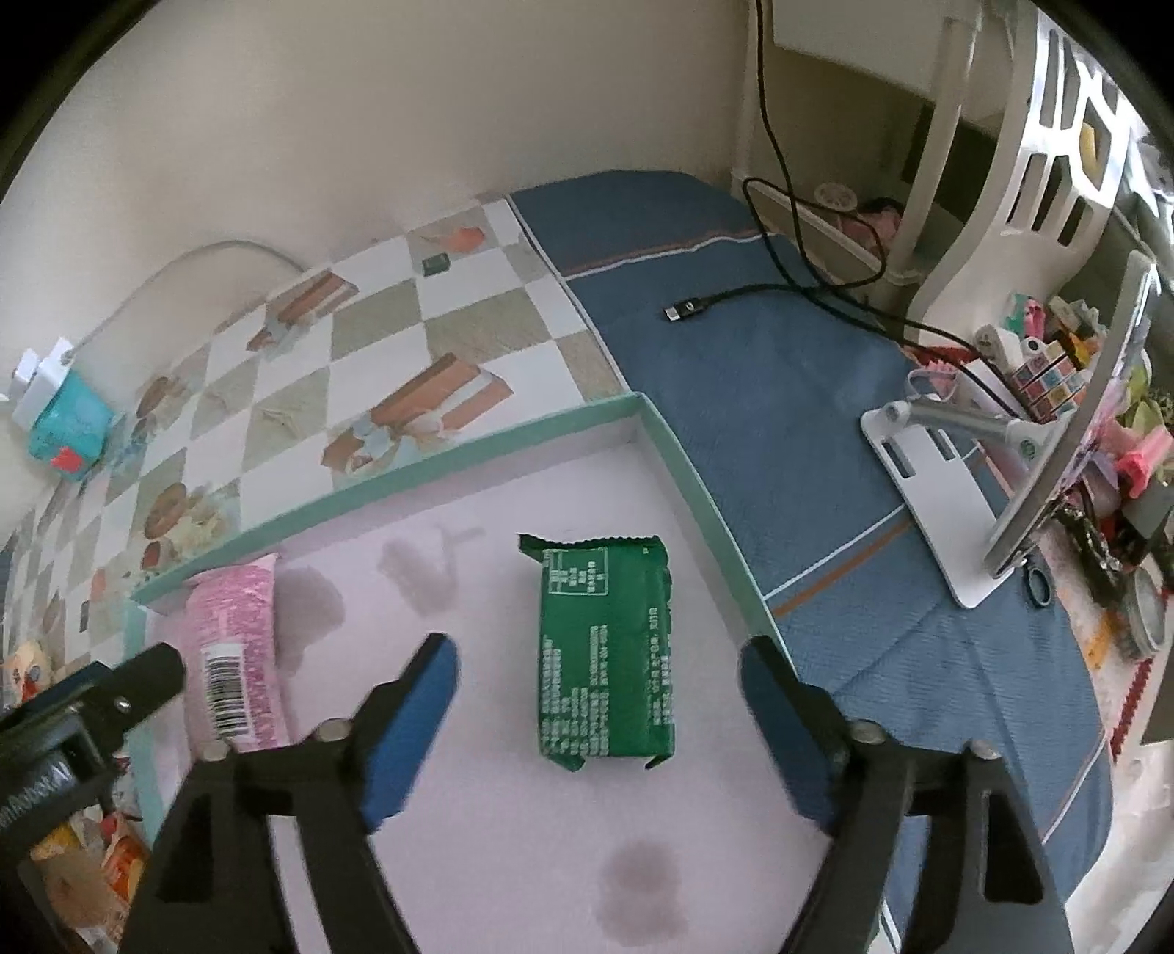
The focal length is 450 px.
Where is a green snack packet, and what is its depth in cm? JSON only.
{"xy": [605, 674], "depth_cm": 13.0}
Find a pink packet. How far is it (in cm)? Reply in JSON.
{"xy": [226, 634], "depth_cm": 12.8}
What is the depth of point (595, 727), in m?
0.122
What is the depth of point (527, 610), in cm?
16.6
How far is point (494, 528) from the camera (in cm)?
18.1
